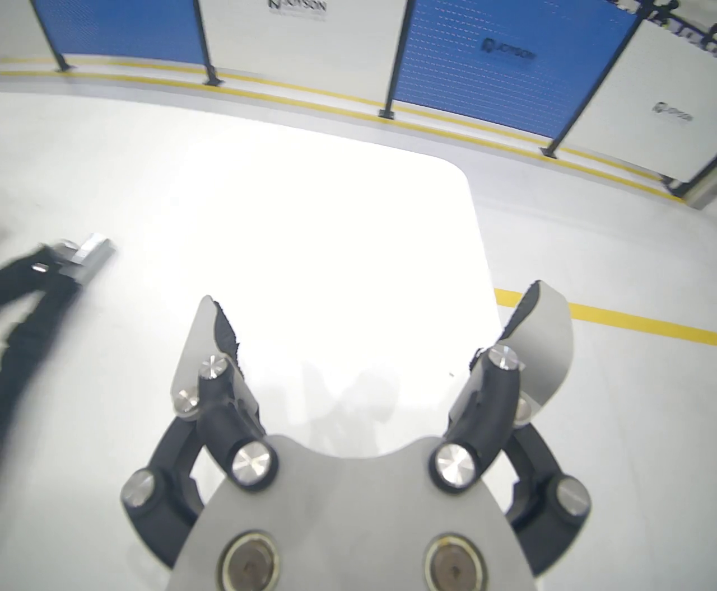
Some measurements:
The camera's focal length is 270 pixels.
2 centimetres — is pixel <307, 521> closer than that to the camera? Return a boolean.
False
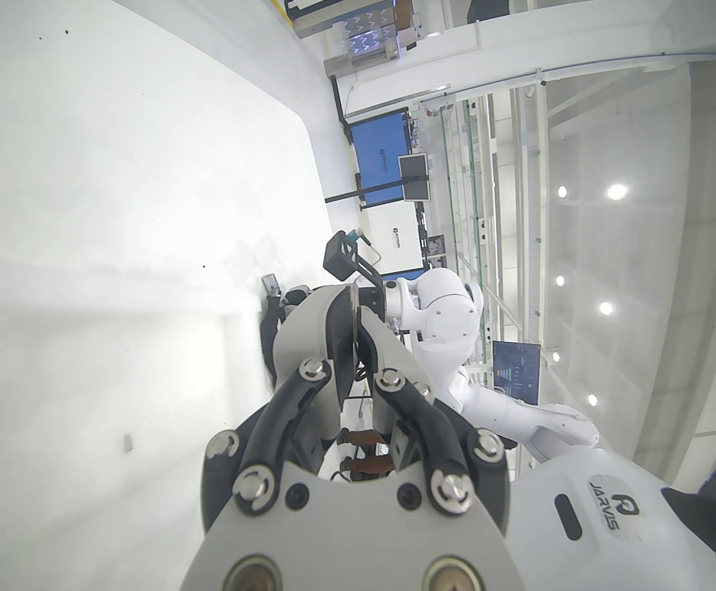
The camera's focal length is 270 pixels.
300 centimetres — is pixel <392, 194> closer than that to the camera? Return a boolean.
False
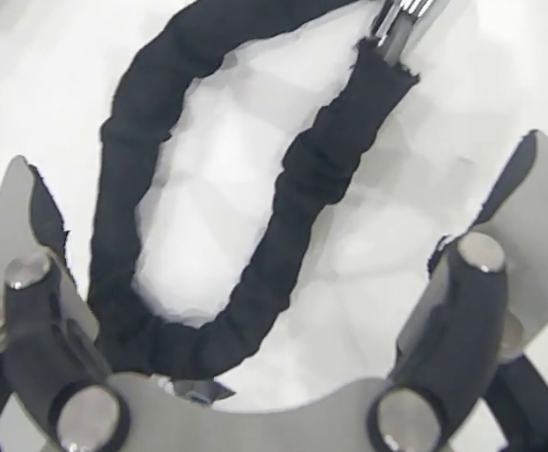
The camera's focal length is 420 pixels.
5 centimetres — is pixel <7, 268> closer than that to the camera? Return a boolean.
False
